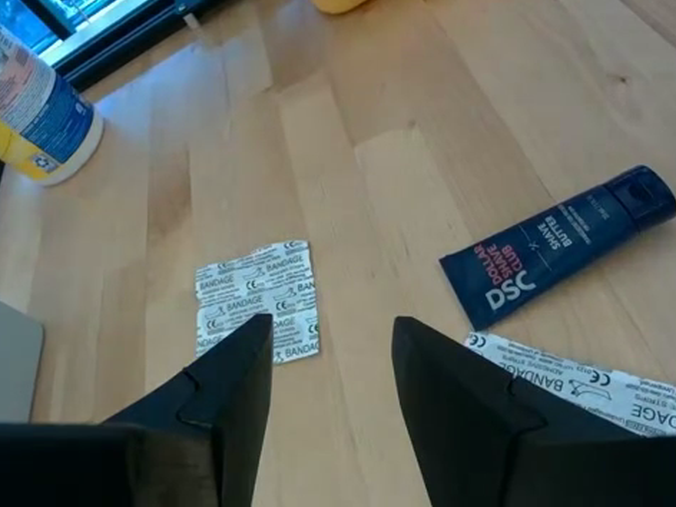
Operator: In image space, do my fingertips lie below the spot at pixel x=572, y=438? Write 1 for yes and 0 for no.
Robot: 0
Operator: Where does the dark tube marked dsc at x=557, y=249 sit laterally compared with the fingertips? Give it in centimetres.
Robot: right by 11.7 cm
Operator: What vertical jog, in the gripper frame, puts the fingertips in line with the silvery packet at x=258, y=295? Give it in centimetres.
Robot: down by 7.7 cm
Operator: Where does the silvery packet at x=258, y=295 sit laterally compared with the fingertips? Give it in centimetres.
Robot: left by 3.1 cm
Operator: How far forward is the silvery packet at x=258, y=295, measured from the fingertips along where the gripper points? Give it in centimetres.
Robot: 18.7 cm
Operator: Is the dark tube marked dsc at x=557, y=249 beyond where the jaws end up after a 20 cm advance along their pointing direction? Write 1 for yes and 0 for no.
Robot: 0
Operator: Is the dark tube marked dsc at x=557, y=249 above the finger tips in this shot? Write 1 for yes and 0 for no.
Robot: 1
